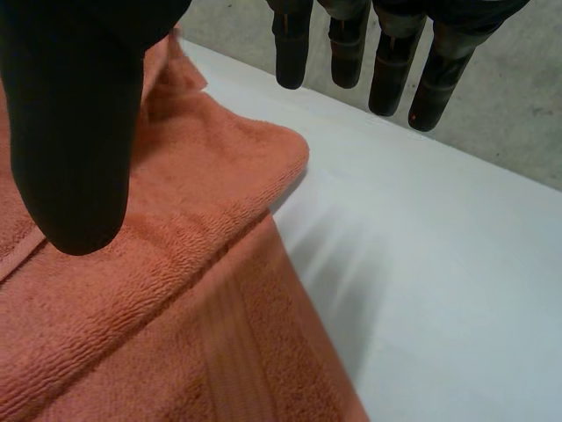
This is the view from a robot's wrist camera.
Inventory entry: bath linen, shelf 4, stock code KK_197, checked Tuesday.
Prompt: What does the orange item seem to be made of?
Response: Terry cloth

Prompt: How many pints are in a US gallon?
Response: 8 pints

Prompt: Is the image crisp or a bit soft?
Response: The image is a bit soft and grainy.

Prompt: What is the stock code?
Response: The stock code is KK_197.

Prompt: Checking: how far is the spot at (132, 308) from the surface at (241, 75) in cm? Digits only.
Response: 62.2

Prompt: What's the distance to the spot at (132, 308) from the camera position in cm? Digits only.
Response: 16.0

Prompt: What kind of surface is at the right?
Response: It is a smooth, plain white surface.

